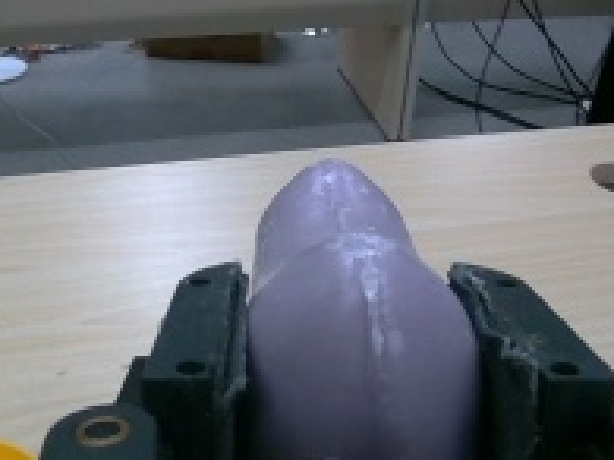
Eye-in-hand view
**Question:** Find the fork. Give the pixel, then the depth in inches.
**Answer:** There isn't a fork in this view.

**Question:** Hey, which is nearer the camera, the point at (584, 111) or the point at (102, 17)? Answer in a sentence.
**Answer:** Pretty sure it's the point at (102, 17).

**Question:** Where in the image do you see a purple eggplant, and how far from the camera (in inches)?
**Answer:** (357, 414), 2.9 in

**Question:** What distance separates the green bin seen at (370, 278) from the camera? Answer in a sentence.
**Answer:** I can't see the green bin here.

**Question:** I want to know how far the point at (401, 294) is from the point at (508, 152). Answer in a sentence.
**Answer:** That's roughly 19.0 in.

